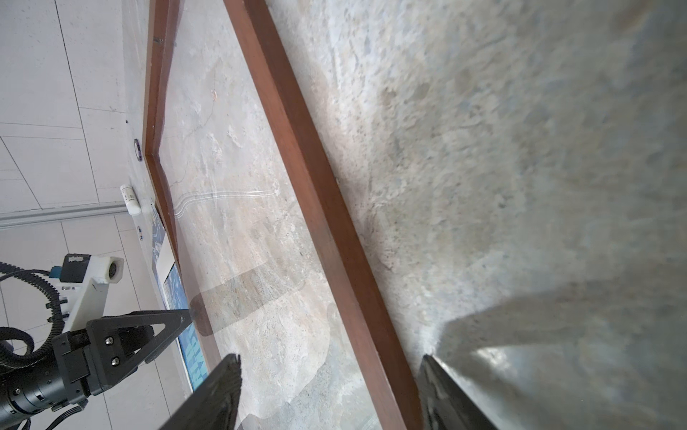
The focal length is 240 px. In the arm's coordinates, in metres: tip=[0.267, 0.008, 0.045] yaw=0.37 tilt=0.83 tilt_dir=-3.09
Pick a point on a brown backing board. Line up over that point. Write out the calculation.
Brown backing board: at (385, 369)
Spot straight below the gripper: (366, 340)
Offset right in the picture ≈ 0.009 m
Offset up in the picture ≈ -0.009 m
Picture right, in the arm's axes = (cos(yaw), sin(yaw)) = (cos(0.37), sin(0.37)) = (0.932, 0.362)
Picture up, in the arm's axes = (-sin(yaw), cos(yaw)) = (-0.362, 0.932)
Move = offset right · picture right + offset up · picture up = 0.009 · (0.932, 0.362) + (-0.009) · (-0.362, 0.932) = (0.012, -0.005) m
New position = tip + move = (0.267, 0.008) + (0.012, -0.005) = (0.279, 0.003) m
Length of the move = √(0.012² + (-0.005)²) = 0.013 m
Already lined up (within 0.02 m)? 0.013 < 0.02, so yes
